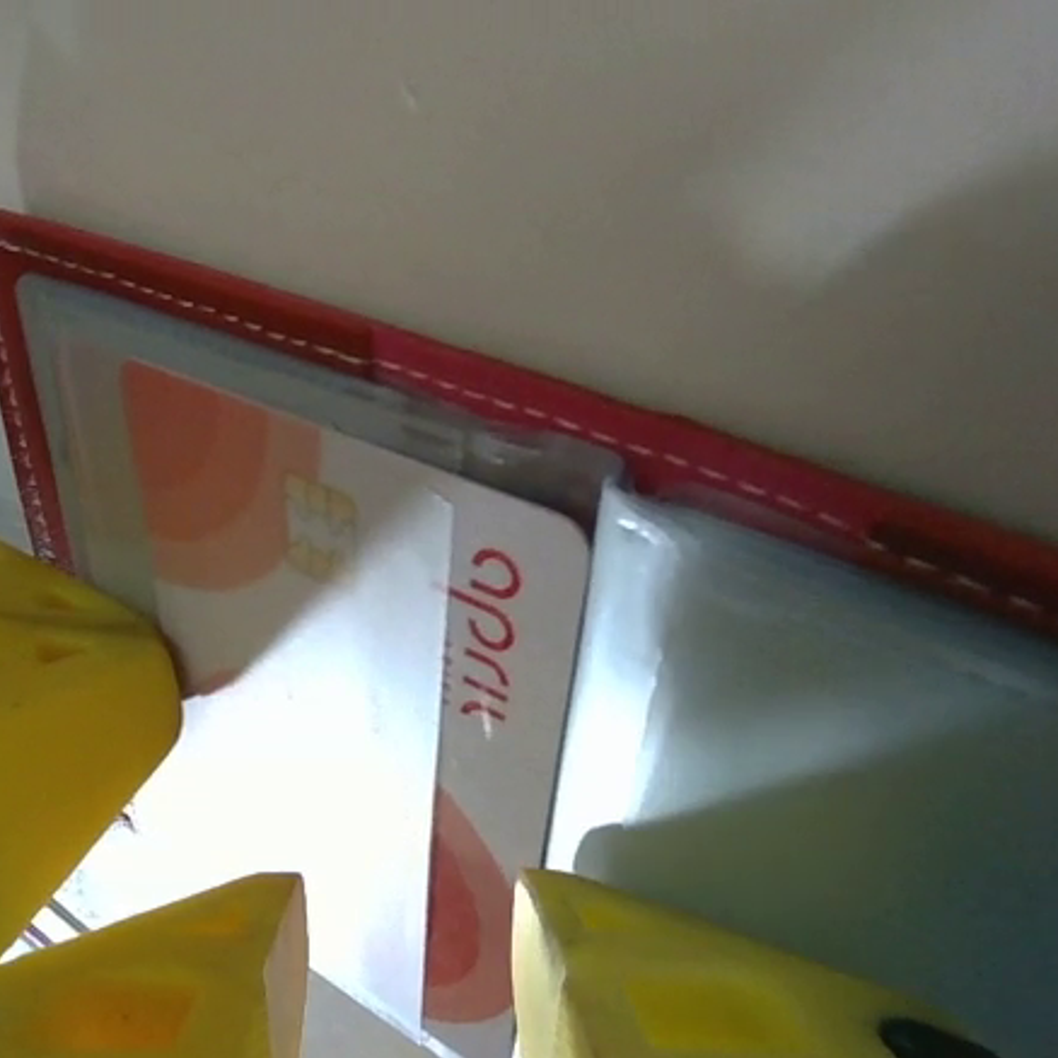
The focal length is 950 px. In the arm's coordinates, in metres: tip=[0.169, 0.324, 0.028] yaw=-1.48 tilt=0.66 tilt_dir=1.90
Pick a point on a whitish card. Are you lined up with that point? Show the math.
Whitish card: pixel (452, 653)
Spot straight below the gripper: (477, 845)
Gap right in the picture ~ -0.005 m
Gap up in the picture ~ 0.024 m
Picture right, in the arm's axes = (cos(yaw), sin(yaw)) = (cos(-1.48), sin(-1.48)) = (0.091, -0.996)
Picture up, in the arm's axes = (-sin(yaw), cos(yaw)) = (0.996, 0.091)
Move = gap right * picture right + gap up * picture up = -0.005 * (0.091, -0.996) + 0.024 * (0.996, 0.091) = (0.023, 0.007) m
Goal = tip + move = (0.169, 0.324) + (0.023, 0.007) = (0.192, 0.331) m
Distance to move = sqrt(0.023**2 + 0.007**2) = 0.024 m
Lined up (within 0.02 m)? 0.024 >= 0.02, so no
